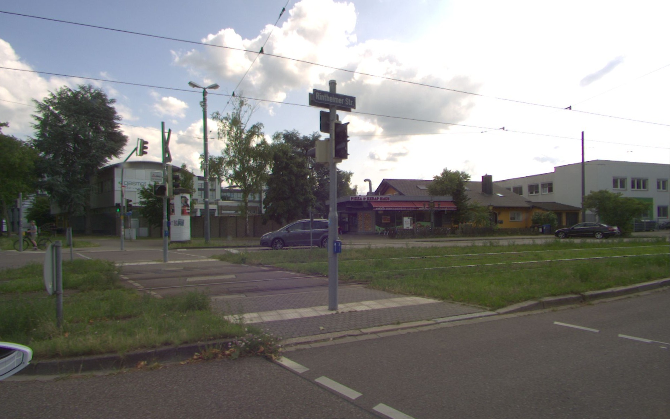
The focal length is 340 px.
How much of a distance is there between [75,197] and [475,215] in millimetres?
44877

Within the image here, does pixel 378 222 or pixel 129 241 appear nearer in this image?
pixel 129 241

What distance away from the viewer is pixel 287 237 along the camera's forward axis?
19890mm

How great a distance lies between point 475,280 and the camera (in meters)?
8.18

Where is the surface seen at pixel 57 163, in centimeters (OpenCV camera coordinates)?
(-3172, -571, 3904)

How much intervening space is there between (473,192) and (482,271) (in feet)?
134

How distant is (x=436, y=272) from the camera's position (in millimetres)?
9767

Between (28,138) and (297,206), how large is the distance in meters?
33.2

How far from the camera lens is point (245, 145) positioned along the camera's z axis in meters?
32.3

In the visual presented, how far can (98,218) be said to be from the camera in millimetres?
50371

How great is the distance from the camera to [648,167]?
161 feet

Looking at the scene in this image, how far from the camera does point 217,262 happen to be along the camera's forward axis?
42.0 feet

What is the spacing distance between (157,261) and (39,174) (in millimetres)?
39087

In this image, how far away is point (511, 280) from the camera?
7.87m

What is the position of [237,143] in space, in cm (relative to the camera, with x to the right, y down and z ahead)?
(-947, -668, 3294)

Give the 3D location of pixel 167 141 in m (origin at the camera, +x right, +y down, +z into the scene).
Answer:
(-6.46, -2.76, 13.17)

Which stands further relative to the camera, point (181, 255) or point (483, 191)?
point (483, 191)

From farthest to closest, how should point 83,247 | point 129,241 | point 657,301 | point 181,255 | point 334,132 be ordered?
1. point 129,241
2. point 83,247
3. point 181,255
4. point 657,301
5. point 334,132

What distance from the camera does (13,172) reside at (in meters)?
37.2

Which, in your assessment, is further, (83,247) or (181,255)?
(83,247)

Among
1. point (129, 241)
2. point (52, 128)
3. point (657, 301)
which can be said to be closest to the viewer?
point (657, 301)

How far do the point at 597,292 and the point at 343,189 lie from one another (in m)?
58.0

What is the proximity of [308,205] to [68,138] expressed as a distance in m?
29.8
